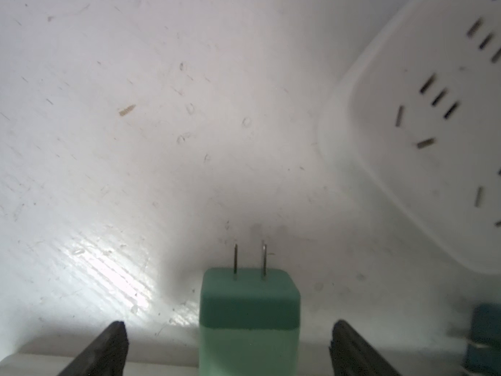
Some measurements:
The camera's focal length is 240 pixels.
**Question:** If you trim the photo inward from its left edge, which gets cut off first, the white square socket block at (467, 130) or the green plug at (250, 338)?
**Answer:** The green plug.

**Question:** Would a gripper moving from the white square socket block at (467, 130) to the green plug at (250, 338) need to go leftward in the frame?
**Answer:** Yes.

